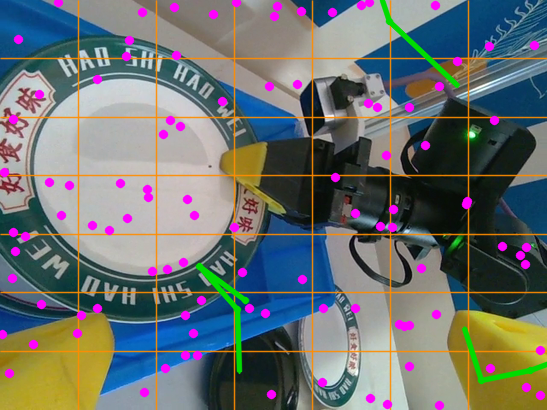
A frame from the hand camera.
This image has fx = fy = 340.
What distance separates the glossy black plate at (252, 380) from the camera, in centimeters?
~38.1 cm
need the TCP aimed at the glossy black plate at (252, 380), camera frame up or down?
down
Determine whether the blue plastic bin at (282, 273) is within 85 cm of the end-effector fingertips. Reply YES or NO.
YES
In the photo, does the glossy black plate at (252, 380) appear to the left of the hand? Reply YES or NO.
YES
